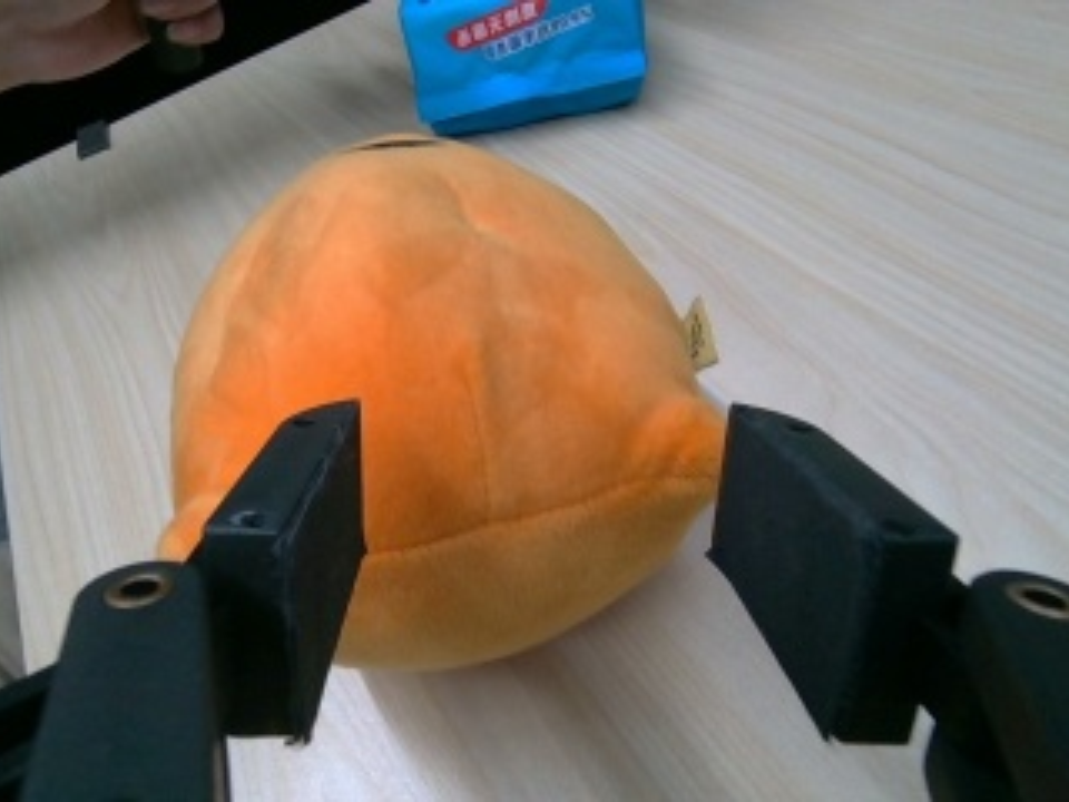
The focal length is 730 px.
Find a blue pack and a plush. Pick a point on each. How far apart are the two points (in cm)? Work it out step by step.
Blue pack: pixel (522, 61), depth ≈ 33.5 cm
Plush: pixel (429, 292), depth ≈ 11.4 cm
Gap in the image plane ≈ 14.3 cm
Depth gap = 33.5 - 11.4 = 22.1 cm
Total distance = √(gap in the image plane² + depth gap²) = √(14.3² + 22.1²) = 26.3 cm
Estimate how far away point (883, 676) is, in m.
0.07
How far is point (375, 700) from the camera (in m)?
0.19
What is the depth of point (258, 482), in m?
0.08
